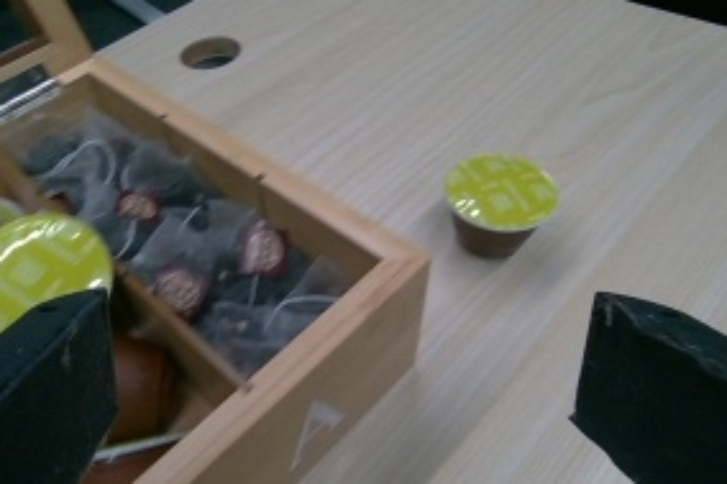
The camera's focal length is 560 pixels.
the yellow-green foil lid near (503,193) est. width:
5.2 centimetres
camera-to-yellow-green foil lid near (503,193) distance:
27.1 centimetres
